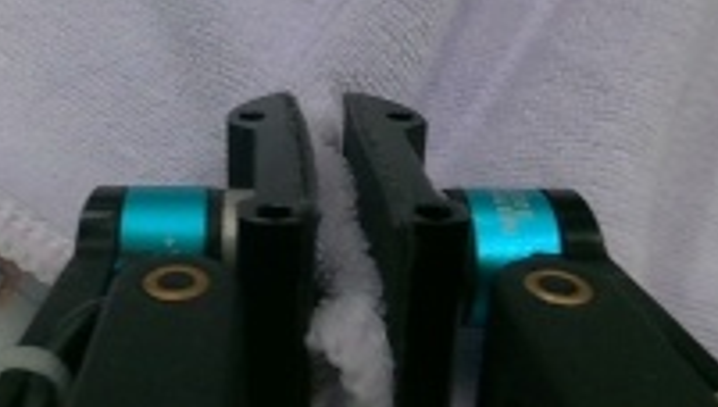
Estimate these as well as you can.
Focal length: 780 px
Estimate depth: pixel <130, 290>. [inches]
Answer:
About 2.6in.
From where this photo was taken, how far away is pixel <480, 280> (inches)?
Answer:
About 3.2in.
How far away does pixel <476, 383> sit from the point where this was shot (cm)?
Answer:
About 8.0cm.
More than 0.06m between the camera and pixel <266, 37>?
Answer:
Yes.
